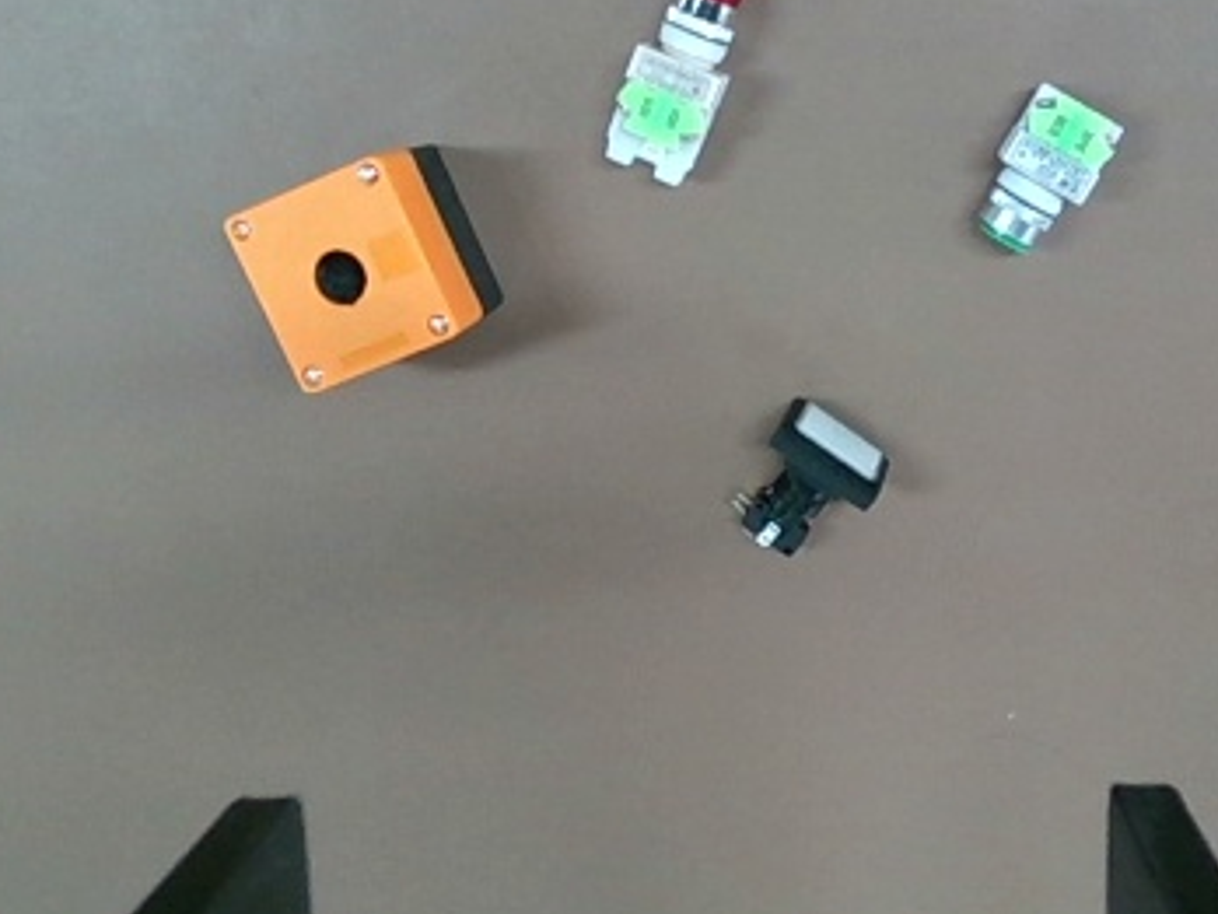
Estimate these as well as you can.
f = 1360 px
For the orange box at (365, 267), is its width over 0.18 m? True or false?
False

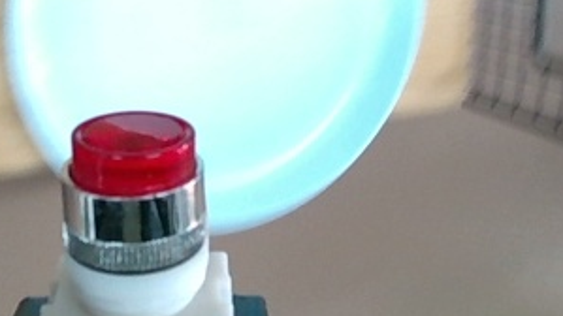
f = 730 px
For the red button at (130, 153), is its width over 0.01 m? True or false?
True

